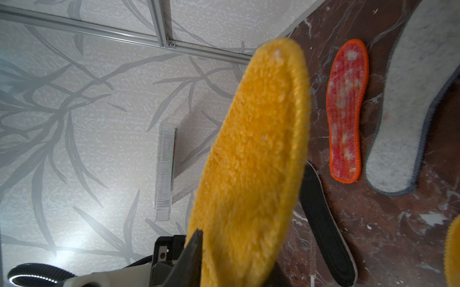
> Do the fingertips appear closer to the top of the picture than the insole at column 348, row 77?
No.
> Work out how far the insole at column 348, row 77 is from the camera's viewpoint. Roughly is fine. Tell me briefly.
Maybe 12 in.
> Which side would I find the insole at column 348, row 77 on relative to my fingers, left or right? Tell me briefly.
Right, as far as I can tell.
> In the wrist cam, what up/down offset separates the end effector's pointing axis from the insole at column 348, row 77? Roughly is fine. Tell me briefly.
Estimate: 2 in up.
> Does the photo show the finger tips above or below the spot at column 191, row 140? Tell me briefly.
In the photo, the finger tips are below the spot at column 191, row 140.
